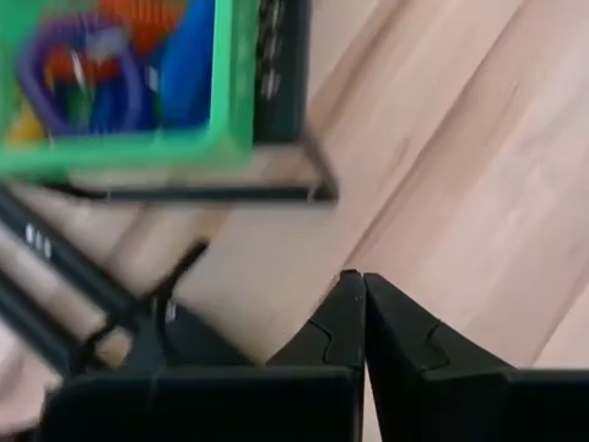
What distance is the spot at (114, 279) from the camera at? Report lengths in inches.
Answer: 12.6
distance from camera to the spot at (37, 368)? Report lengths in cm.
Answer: 30.1
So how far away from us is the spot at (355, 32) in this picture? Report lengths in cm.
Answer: 30.9
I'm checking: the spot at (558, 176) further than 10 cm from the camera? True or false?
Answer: True.
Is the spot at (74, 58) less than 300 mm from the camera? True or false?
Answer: True.
